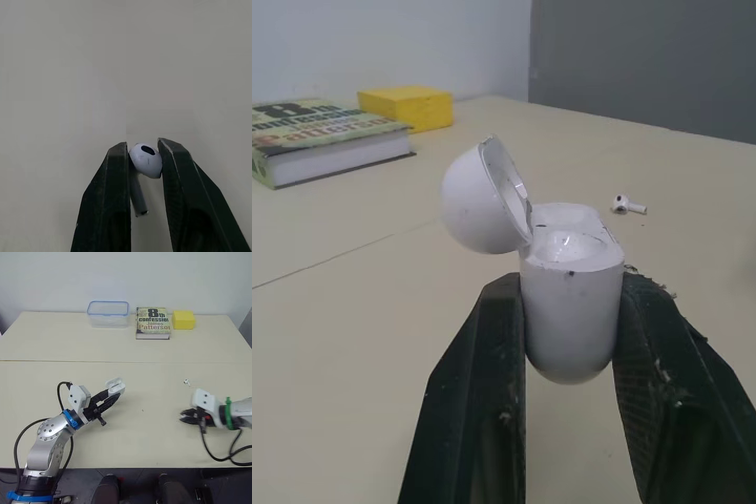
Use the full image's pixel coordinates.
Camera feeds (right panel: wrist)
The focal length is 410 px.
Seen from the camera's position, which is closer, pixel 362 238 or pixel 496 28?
pixel 362 238

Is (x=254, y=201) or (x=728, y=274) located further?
(x=254, y=201)

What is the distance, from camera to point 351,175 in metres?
0.420

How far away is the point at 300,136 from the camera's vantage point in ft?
1.362

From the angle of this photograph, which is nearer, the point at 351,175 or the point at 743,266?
the point at 743,266

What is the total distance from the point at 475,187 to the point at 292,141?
1.266ft

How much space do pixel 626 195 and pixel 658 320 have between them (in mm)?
322

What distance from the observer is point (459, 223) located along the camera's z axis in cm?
7.9

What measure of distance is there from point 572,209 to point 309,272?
21.9 cm

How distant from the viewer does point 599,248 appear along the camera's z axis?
78 millimetres

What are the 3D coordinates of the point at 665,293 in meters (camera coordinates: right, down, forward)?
(0.030, 0.008, 0.076)

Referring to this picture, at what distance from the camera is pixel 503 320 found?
7.1 cm

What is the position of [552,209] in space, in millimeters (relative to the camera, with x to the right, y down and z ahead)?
(11, -10, 93)

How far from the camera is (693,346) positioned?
64mm

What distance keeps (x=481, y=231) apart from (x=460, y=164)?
0.013 meters

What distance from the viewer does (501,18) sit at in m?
0.783

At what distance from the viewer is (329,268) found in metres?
0.269
